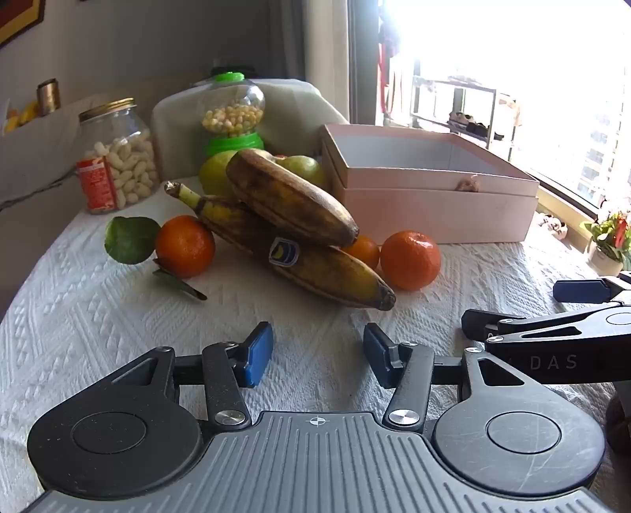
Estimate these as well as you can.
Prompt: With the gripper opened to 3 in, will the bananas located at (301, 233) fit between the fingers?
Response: Yes

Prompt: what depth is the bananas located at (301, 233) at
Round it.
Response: ~7 in

